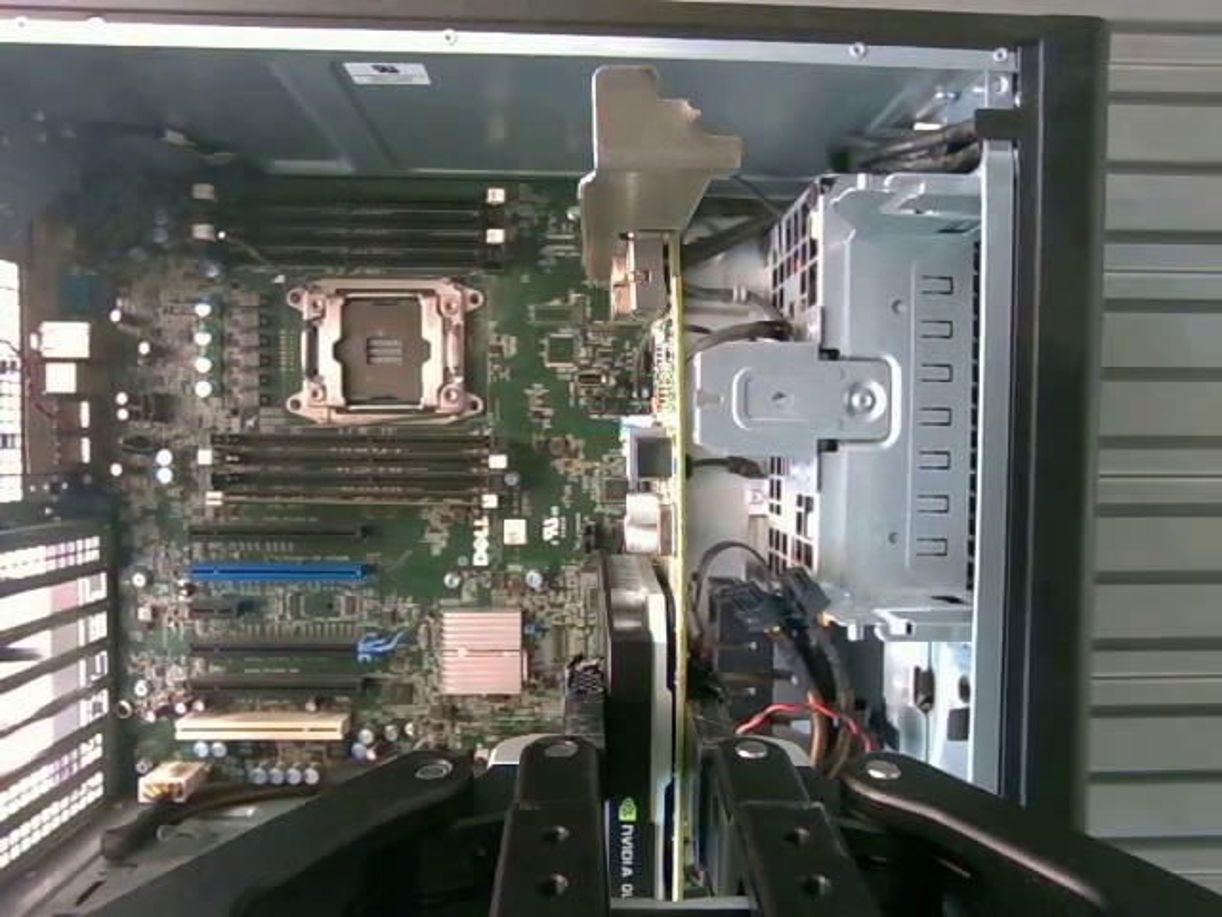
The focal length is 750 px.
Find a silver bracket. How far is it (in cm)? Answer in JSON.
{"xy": [770, 400], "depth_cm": 32.2}
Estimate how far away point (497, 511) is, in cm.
39.9
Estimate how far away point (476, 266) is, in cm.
39.2
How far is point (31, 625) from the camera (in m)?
0.336
